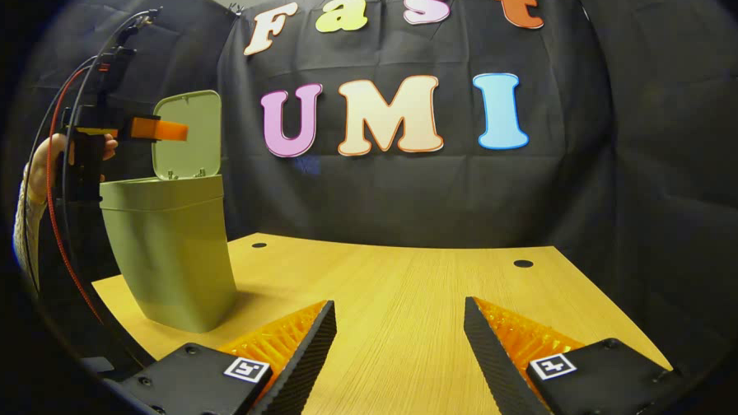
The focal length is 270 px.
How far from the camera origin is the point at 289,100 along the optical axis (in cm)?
94.5

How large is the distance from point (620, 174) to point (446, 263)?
0.635m

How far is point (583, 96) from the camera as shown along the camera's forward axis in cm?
56.9

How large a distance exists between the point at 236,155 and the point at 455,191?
88.5 centimetres

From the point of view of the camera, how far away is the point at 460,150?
30.18 inches

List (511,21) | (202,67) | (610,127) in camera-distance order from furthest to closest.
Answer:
(202,67)
(511,21)
(610,127)

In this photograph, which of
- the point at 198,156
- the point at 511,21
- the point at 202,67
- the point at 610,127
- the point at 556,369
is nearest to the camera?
the point at 556,369

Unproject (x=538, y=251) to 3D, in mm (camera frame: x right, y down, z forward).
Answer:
(468, 141, 640)

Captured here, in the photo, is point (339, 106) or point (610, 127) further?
point (339, 106)

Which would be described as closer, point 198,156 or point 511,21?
point 198,156

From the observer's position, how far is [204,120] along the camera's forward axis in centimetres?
42.5

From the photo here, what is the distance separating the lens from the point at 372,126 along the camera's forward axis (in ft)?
2.808

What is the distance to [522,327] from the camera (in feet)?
0.325

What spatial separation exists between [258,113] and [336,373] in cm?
107.6

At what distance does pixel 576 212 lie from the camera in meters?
0.657

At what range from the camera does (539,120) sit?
65.6cm

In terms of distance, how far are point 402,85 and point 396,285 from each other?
27.35 inches

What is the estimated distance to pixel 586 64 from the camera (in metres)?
0.535

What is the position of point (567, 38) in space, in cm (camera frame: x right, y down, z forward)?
(63.5, -64.1, 53.9)

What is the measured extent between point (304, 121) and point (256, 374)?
38.73 inches

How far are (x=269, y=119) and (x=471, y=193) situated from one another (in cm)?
81.5

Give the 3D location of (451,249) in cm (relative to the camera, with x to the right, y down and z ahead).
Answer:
(23.7, 13.6, 74.7)

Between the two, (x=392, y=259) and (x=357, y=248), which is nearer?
(x=392, y=259)
